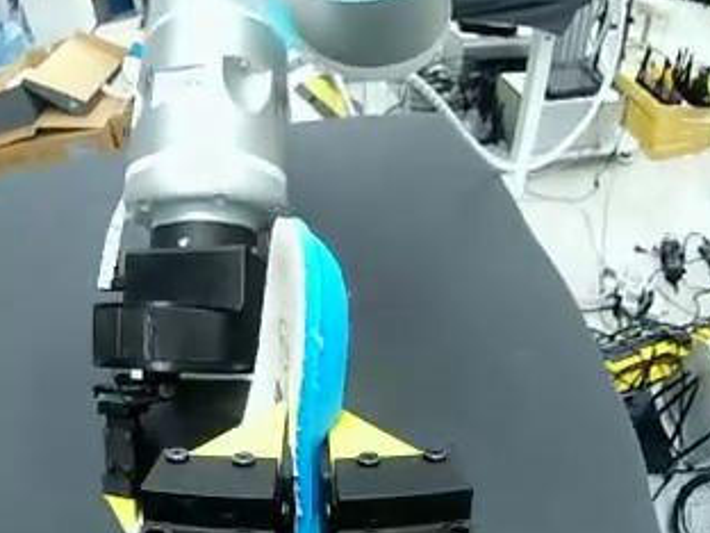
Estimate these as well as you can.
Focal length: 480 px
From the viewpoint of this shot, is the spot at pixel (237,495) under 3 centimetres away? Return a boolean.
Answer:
False
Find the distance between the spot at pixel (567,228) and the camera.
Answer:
153.2 centimetres.
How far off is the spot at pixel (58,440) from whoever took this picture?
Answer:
28.6 centimetres.
